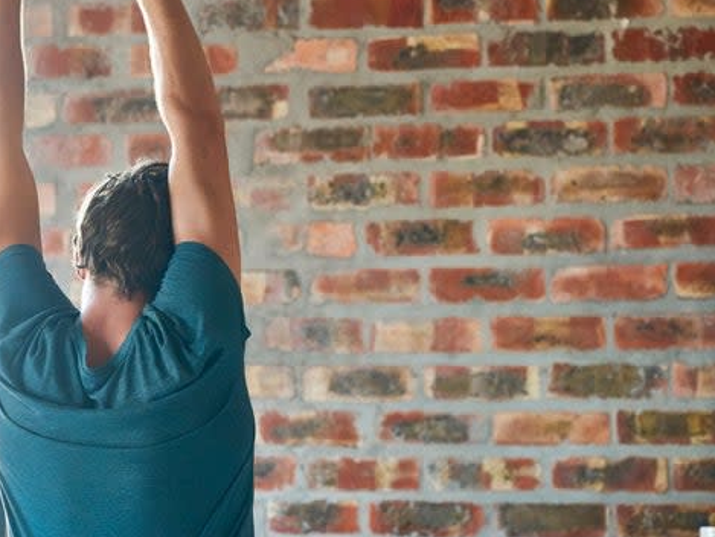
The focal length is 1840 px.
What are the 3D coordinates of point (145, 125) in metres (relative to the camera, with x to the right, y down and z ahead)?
(-0.43, -0.29, 3.73)

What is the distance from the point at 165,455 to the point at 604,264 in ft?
5.24

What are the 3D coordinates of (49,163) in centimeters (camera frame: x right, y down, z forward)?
(-63, -21, 375)

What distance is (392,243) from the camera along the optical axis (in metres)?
3.65

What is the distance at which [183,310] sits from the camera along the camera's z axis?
7.36 ft

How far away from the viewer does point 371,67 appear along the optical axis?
3.68 metres

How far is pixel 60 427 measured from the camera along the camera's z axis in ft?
7.27

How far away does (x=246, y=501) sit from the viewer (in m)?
2.34

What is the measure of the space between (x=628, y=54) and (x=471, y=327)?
2.01 ft

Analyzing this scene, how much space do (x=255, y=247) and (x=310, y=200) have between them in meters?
0.14

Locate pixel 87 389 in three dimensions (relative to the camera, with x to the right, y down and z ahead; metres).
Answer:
(-0.33, 0.15, 2.24)

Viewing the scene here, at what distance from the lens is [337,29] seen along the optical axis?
369 cm

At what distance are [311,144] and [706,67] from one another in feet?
2.56

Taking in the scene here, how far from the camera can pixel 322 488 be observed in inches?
143

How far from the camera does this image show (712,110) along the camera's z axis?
3.62m

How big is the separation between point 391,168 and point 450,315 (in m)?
0.31

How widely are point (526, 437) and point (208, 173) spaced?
140 cm

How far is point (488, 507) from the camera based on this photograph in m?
3.60
